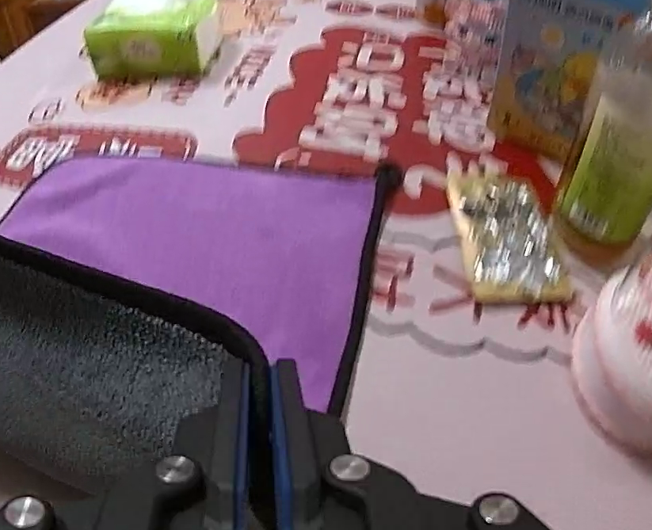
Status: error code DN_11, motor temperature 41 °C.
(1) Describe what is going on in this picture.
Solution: A black gripper is at the dark edge of a folded purple and grey cloth, with several packaged items around it.
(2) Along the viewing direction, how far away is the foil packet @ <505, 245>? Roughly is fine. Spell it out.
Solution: thirty-two centimetres
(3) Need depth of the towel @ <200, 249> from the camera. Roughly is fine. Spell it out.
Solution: thirty-one centimetres
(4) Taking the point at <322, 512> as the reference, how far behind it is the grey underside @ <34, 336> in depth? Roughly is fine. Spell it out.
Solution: six centimetres
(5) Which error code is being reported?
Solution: The error code is DN_11.
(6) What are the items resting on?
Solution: A pale pink and red printed tabletop or cover
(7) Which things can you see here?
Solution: There is a purple and grey cloth with black edging, a green packet, a shiny silver and yellow packet, a bottle with a green label, a box with cartoon pictures and a round pink and white object.
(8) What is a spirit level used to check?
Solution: Whether a surface is level or upright
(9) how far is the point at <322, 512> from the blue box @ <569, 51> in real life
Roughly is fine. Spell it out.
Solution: thirty-eight centimetres
